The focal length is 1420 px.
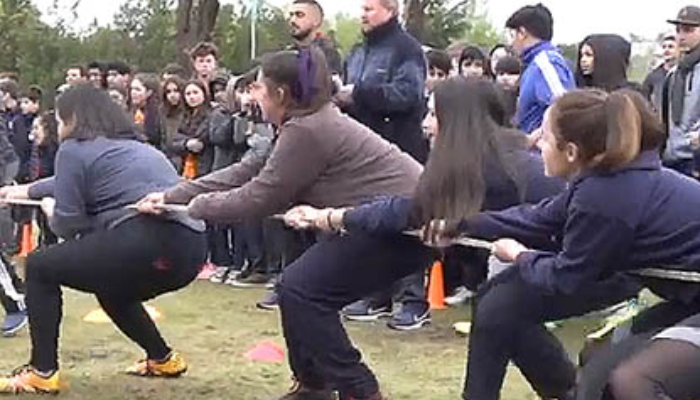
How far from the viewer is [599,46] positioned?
8069 mm

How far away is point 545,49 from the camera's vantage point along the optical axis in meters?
8.52

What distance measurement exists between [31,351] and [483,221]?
123 inches

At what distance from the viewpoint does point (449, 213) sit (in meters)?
5.54

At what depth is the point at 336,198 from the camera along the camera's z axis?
6108mm

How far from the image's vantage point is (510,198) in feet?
21.5

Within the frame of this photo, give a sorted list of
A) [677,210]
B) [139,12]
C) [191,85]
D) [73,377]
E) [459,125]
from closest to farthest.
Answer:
[677,210] → [459,125] → [73,377] → [191,85] → [139,12]

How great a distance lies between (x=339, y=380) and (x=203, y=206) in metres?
1.00

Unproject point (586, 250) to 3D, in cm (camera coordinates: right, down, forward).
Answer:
(76, 16, 465)

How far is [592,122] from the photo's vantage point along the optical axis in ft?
15.0

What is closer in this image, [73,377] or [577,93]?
[577,93]

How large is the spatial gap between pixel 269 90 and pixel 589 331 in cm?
369

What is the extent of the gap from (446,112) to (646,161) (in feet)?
4.00

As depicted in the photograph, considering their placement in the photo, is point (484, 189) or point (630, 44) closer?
point (484, 189)

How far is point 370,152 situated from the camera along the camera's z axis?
6.13 metres

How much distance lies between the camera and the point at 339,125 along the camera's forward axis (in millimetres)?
6110

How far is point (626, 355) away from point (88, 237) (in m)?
3.03

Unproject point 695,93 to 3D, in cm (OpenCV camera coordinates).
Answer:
(190, -59, 798)

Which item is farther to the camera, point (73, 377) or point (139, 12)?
point (139, 12)

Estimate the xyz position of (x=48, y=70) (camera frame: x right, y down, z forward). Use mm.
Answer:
(-8374, -3602, 38783)

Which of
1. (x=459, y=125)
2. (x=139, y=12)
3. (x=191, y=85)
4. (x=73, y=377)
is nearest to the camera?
(x=459, y=125)

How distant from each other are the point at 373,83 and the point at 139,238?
7.91 ft

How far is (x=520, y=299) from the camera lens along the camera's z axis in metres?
5.49
